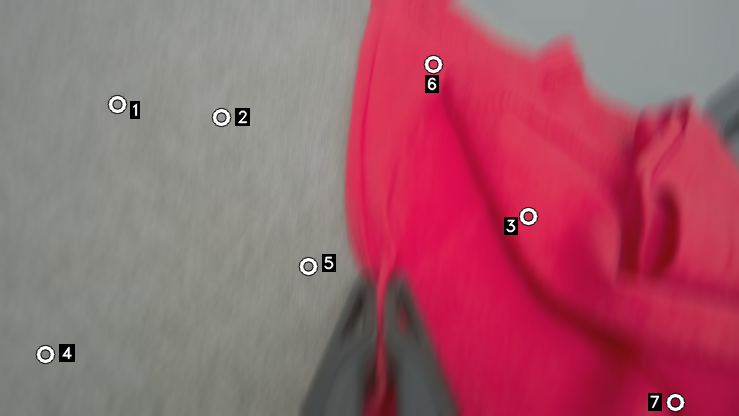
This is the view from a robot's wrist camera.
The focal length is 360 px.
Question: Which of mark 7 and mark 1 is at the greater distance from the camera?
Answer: mark 1

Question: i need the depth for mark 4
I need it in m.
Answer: 0.081 m

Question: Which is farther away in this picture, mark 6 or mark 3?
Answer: mark 6

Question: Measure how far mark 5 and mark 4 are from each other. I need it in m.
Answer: 0.065 m

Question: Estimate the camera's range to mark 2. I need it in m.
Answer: 0.122 m

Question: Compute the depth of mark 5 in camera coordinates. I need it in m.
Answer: 0.104 m

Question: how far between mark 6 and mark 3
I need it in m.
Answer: 0.077 m

